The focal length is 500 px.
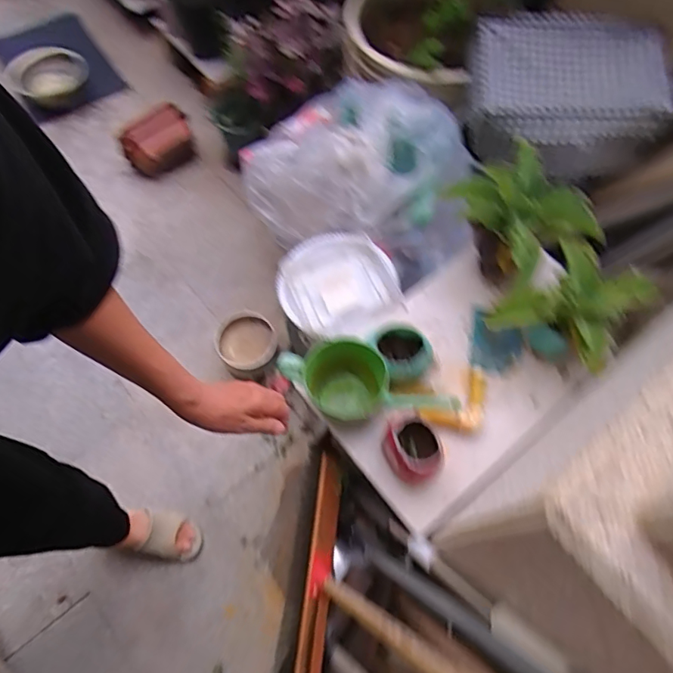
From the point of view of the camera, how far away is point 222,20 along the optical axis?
143.5 centimetres

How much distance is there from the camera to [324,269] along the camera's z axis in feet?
3.602

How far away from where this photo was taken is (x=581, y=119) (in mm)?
1210

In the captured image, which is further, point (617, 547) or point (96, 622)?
point (96, 622)

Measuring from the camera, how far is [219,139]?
165.4 cm

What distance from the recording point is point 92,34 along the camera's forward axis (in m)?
1.942

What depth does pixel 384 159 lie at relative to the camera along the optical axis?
1184 mm

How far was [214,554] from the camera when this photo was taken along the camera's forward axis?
45.31 inches

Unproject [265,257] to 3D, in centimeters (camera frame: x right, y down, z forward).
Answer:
(-21.1, -23.4, 148.0)

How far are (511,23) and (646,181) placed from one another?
0.529 metres

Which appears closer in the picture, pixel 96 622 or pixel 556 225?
pixel 556 225

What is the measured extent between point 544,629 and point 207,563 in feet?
2.594

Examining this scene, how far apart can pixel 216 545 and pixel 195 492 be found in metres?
0.135

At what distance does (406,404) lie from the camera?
2.804 ft

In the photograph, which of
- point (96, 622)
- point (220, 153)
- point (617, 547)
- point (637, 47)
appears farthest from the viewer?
point (220, 153)

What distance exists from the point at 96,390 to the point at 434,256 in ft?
3.116

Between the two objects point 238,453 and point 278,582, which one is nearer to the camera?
point 278,582

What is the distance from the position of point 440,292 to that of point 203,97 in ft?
4.067

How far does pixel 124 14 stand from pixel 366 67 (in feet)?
3.711

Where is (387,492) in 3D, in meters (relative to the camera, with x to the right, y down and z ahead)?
(0.089, 0.272, 0.873)

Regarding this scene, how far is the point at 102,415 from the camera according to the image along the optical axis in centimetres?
129.3

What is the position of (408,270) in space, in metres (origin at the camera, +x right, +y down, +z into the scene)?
(0.183, -0.167, 1.267)

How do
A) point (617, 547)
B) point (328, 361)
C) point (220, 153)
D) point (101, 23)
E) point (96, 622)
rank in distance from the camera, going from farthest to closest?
1. point (101, 23)
2. point (220, 153)
3. point (96, 622)
4. point (328, 361)
5. point (617, 547)
